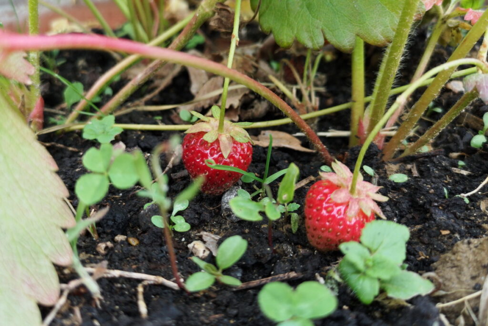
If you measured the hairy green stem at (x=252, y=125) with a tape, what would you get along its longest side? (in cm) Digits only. 19.1
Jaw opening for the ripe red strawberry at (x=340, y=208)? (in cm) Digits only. 2.8
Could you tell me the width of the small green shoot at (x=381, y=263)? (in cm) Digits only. 2.3
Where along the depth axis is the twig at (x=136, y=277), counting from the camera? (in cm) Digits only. 22.9
